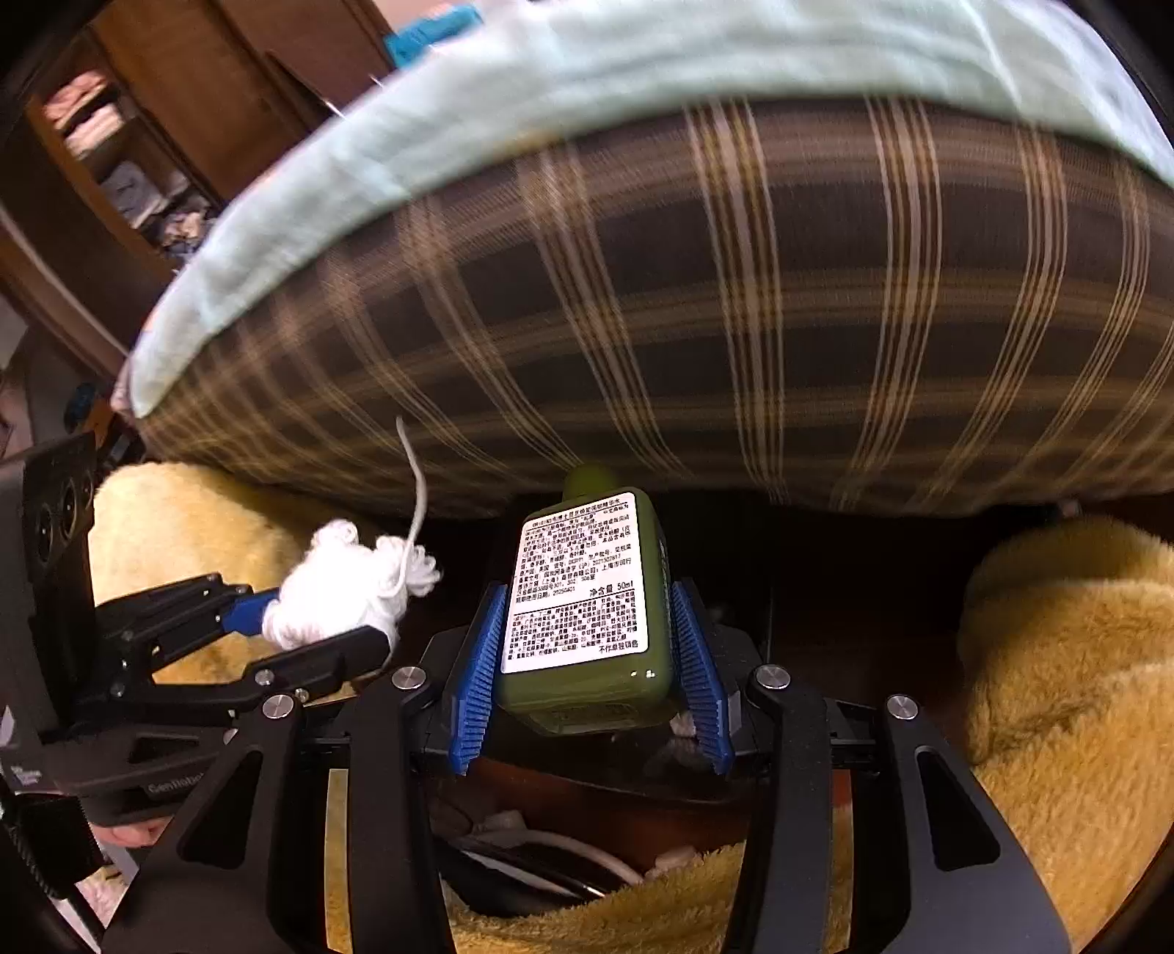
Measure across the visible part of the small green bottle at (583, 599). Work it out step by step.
True span ≈ 3.9 cm
Opposite edges: (507, 606), (668, 593)
Span in the image = √((668 - 507)² + (606 - 593)²) = 162 px
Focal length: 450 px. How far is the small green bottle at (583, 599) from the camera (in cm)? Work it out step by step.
Distance = focal length × true span / span in the image = 450 × 3.9 / 162 = 10.8 cm
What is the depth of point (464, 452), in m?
0.195
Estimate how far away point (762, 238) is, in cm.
8.2
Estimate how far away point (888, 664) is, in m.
0.320
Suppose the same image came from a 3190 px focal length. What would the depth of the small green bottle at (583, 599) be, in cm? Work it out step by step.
Distance = focal length × true span / span in the image = 3190 × 3.9 / 162 = 76.8 cm
